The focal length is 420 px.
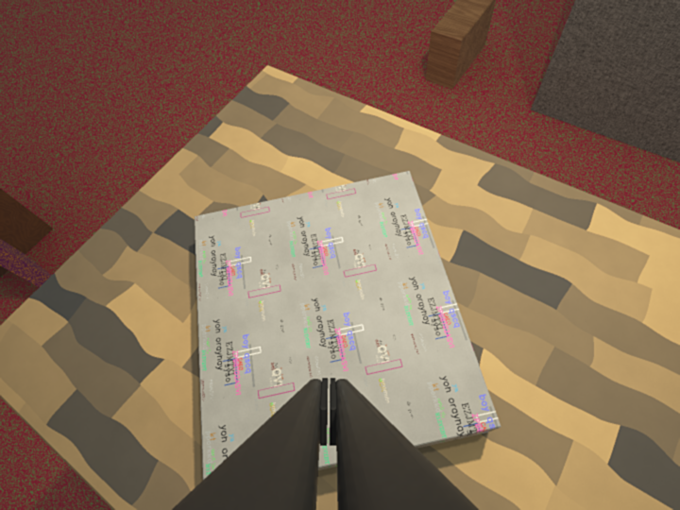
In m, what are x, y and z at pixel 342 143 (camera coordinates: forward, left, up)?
(0.524, -0.003, 0.140)

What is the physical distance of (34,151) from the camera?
5.900ft

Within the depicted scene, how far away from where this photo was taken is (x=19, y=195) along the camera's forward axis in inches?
66.45

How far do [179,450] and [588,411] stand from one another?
14.06 inches

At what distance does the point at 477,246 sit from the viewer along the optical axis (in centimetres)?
44.0

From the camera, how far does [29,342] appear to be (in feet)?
1.417

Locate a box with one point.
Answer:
(331,315)

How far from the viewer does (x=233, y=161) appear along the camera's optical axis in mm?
525

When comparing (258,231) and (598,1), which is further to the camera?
(598,1)

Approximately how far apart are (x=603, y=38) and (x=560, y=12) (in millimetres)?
777

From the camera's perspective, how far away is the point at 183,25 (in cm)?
214.0

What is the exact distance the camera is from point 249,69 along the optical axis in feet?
6.338

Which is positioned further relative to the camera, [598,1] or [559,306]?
[598,1]

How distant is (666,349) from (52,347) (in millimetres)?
590

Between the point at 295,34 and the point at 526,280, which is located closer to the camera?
the point at 526,280

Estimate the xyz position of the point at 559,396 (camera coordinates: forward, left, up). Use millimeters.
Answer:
(365, -192, -123)

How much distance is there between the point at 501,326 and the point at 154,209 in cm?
40.9

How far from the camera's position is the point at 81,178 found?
170.0 cm
